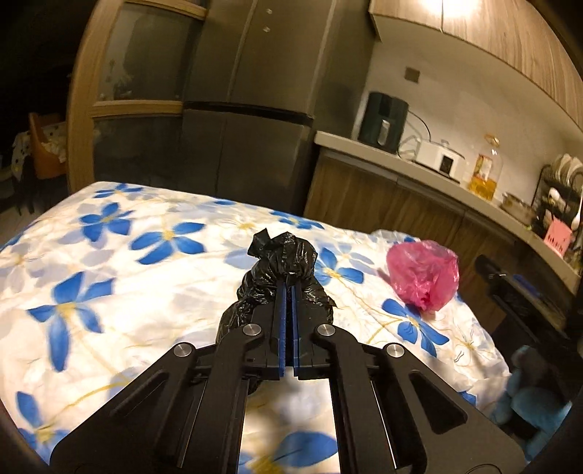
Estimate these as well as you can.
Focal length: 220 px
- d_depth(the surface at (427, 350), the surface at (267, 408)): 6 centimeters
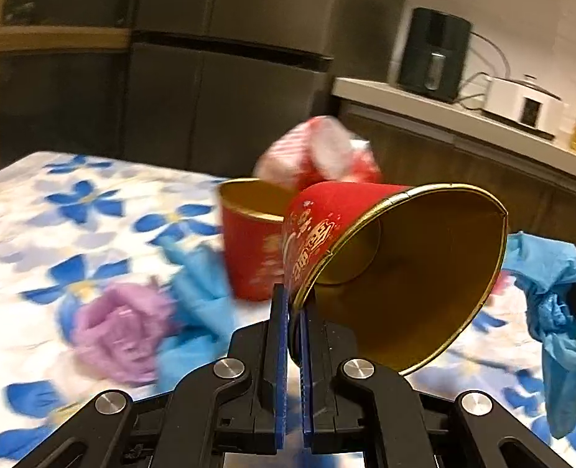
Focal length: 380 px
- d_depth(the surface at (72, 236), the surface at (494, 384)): 6 centimeters
